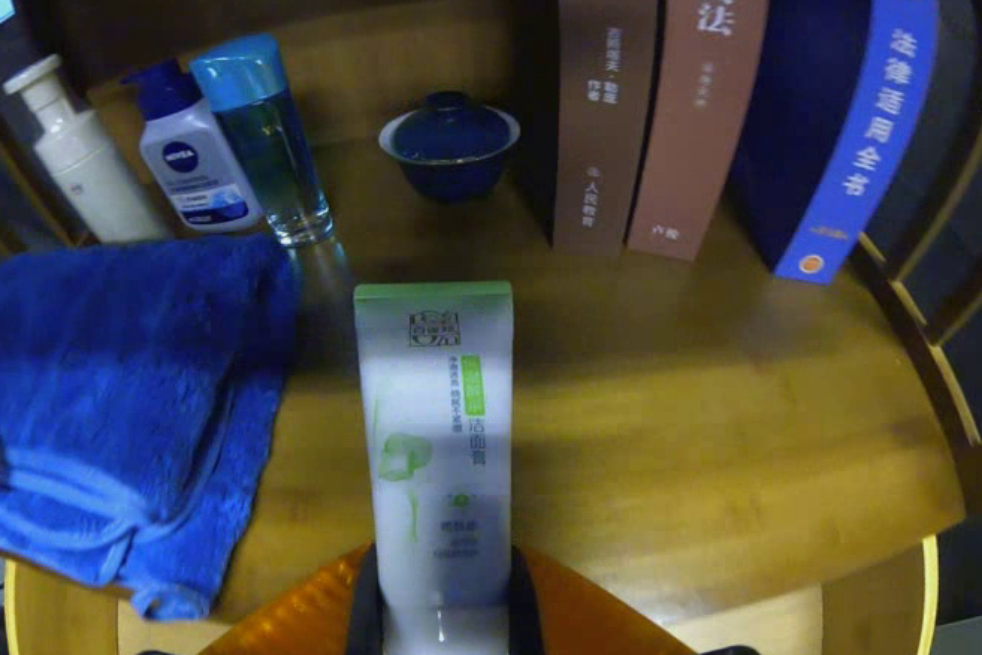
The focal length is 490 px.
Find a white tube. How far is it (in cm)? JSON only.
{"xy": [434, 326], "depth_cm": 11.3}
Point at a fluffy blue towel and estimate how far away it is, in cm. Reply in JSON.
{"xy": [109, 359], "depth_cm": 15.0}
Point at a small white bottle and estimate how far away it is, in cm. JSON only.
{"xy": [75, 147], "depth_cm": 18.3}
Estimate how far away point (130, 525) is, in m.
0.134
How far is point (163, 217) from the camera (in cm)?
27.3
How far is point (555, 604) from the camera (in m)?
0.100
